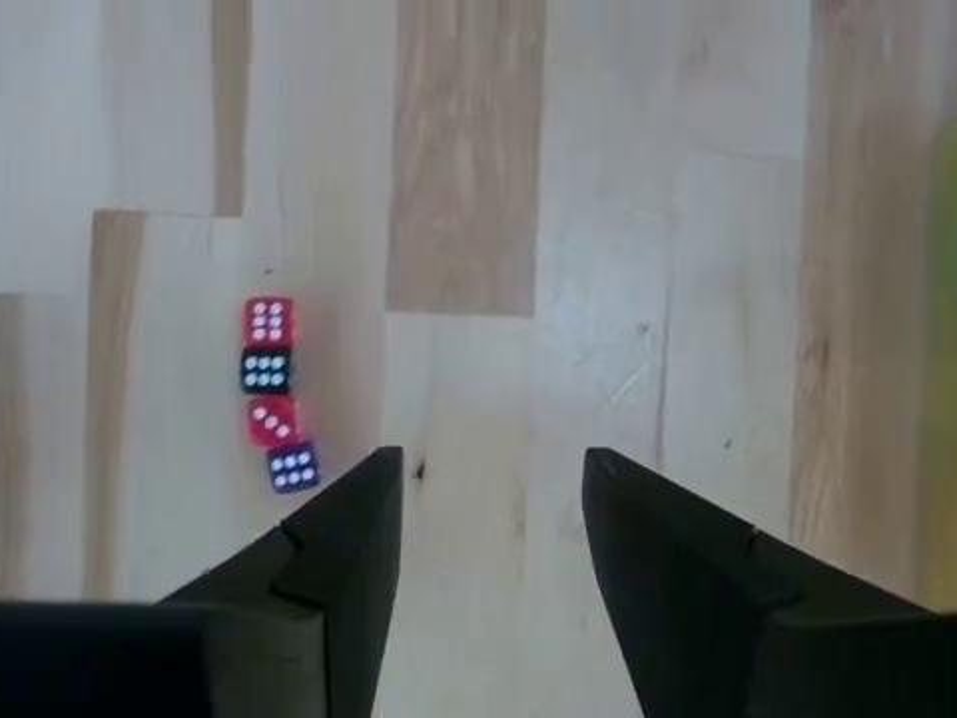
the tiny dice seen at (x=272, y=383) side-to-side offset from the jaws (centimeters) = left by 5.8
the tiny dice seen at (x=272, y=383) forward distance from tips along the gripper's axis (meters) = 0.075
